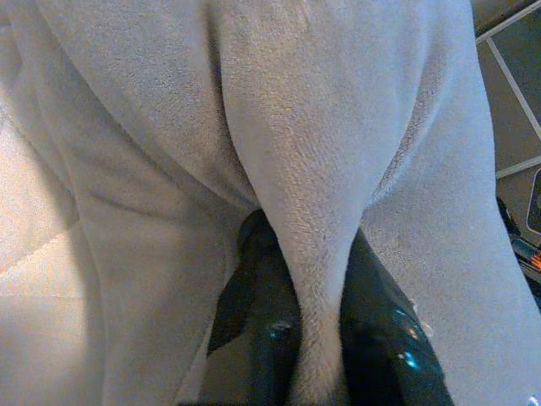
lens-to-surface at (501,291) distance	4.4 in
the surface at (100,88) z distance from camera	3.4 in
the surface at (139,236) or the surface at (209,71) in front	the surface at (209,71)
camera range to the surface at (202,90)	3.1 in
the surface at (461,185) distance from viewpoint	4.5 in
